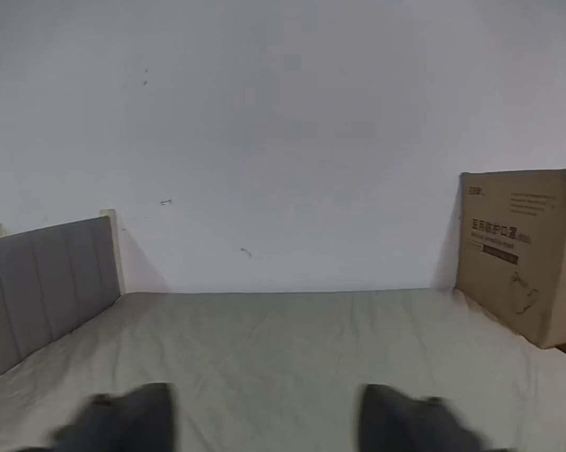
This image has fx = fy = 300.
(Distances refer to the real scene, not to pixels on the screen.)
[request] I'd like to know the distance between pixel (186,220) and pixel (17,318).
[reply] They're about 74.9 cm apart.
[request] How far does the camera sit from pixel (96,88)?
[reply] Roughly 113.3 cm.
[request] Need depth of pixel (186,220) from the camera.
[reply] Somewhere near 119.4 cm.
